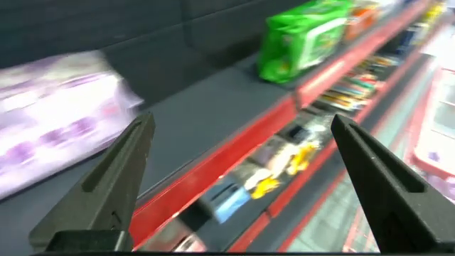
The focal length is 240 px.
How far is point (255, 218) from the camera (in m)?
0.694
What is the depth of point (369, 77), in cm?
120.7
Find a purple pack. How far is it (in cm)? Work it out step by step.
Pixel: (61, 124)
Edge pixels: (28, 63), (77, 162)
Span in the image = √((77 − 28)² + (162 − 63)²) = 110 px
Real span ≈ 13.3 cm
Distance from the camera = focal length × real span ÷ span in the image = 240 × 13.3 ÷ 110 = 29.0 cm
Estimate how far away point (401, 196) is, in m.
0.081
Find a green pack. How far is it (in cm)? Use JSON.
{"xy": [306, 35], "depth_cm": 37.4}
